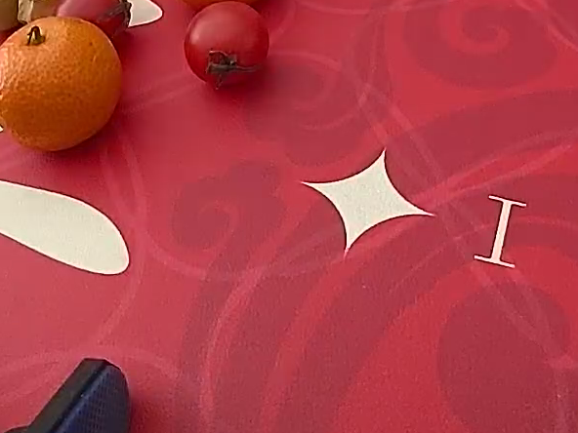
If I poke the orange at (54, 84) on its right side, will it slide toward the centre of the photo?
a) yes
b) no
b
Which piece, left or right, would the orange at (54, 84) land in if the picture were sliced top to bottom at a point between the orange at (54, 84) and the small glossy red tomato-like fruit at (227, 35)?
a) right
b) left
b
